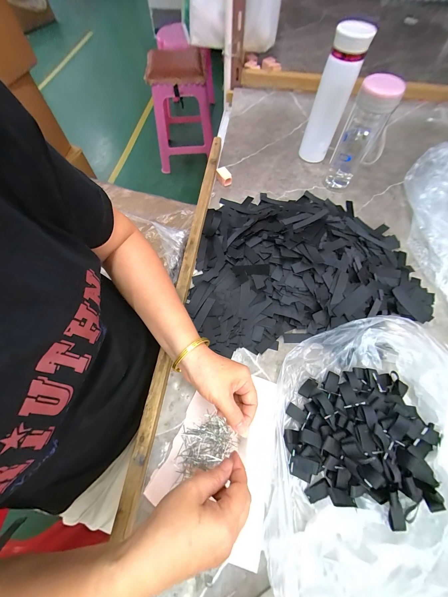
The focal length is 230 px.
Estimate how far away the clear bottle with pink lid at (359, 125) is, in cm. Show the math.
Endpoints: (388, 73), (340, 189)
Physical size ≈ 25.5 cm
Size in pixels = √((388 - 340)² + (189 - 73)²) = 126 px
Depth = focal length · physical size / size in pixels = 230 · 25.5 / 126 = 46.5 cm
